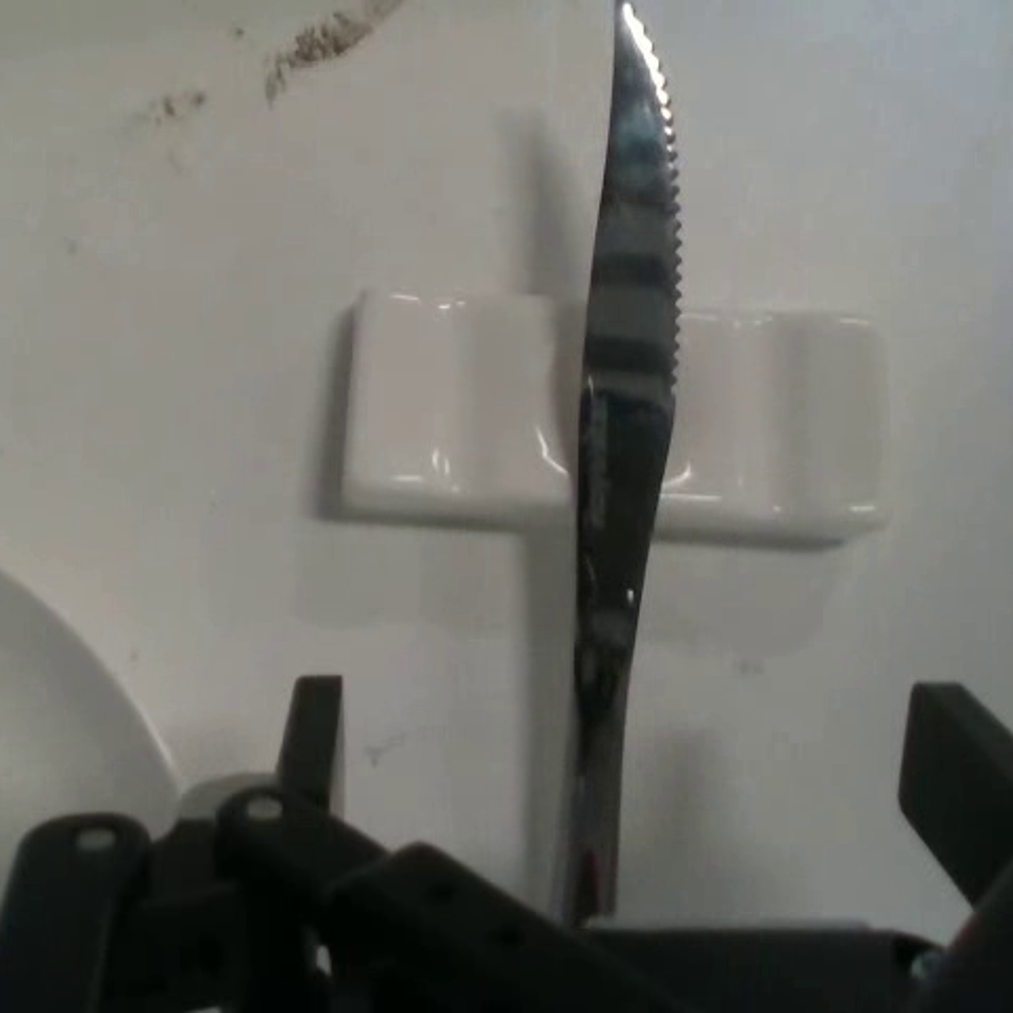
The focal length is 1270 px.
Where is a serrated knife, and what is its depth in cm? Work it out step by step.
Location: (621, 467)
Endpoints: (579, 457), (665, 463)
Apparent size = sqrt((665 - 579)^2 + (463 - 457)^2) = 86 px
True size: about 1.6 cm
Distance = focal length * true size / apparent size = 1270 * 1.6 / 86 = 23.6 cm
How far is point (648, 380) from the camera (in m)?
0.24
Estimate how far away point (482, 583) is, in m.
0.26
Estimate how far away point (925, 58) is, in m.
0.27
